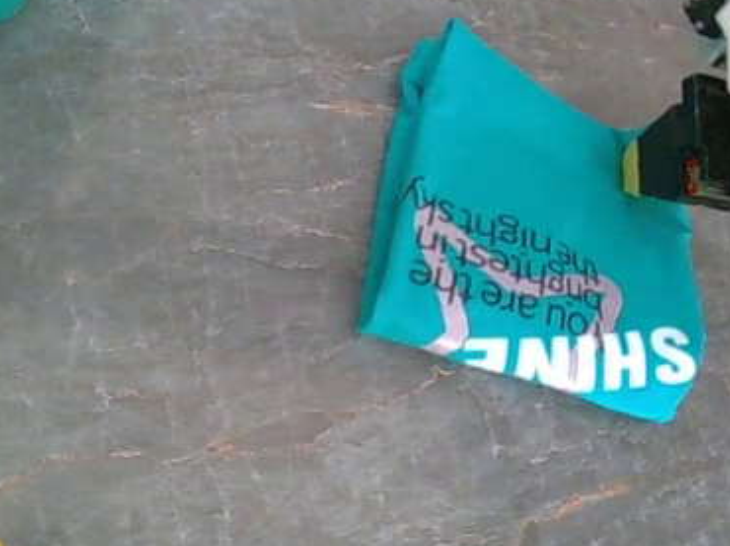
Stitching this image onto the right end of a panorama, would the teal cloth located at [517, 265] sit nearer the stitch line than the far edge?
no
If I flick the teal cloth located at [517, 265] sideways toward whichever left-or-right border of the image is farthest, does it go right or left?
left
